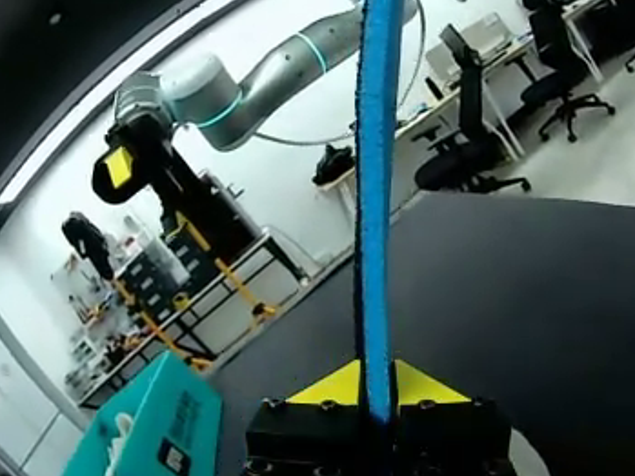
(1) What's the distance from my viewpoint to pixel (x=430, y=60)?
Solution: 3.10 m
(2) From this vantage point, how far off is the shoebox at (x=139, y=469)?
Solution: 0.39 m
(3) Report the depth value at pixel (x=71, y=73).
Solution: 2.51 m
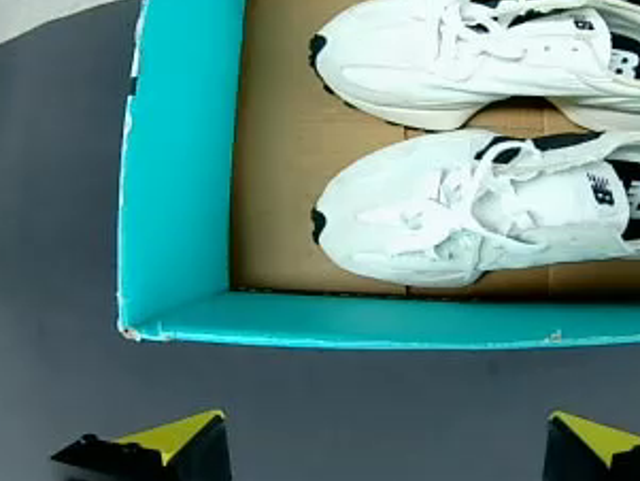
(4) What's the distance from my viewpoint to pixel (x=43, y=20)?
Solution: 0.41 m
(5) From this vantage point, how far off is pixel (x=220, y=284)?
Solution: 0.33 m
(6) Report the depth value at pixel (x=604, y=224).
Solution: 0.22 m
